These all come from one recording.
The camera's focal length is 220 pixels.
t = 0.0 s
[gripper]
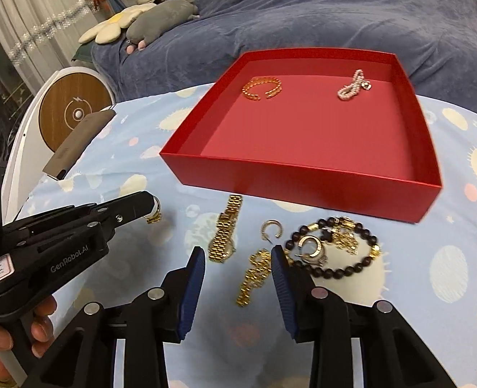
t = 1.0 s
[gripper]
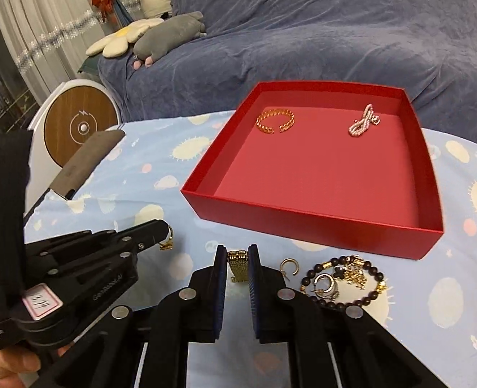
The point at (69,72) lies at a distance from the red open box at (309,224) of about 166.5 cm.
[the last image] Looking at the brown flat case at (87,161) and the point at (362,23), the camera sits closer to the brown flat case at (87,161).
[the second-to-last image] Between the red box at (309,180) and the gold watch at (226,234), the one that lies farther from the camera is the gold watch.
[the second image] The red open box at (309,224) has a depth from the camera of 17.3 cm.
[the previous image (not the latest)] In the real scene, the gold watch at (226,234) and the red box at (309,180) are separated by 8.3 cm, point to point.
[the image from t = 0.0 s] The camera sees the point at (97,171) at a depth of 31.6 cm.
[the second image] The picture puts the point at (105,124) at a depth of 100.1 cm.
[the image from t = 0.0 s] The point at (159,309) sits 7.0 cm from the camera.
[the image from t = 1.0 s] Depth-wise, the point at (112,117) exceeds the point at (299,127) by 72.1 cm.
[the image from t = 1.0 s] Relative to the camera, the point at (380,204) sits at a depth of 19.5 cm.
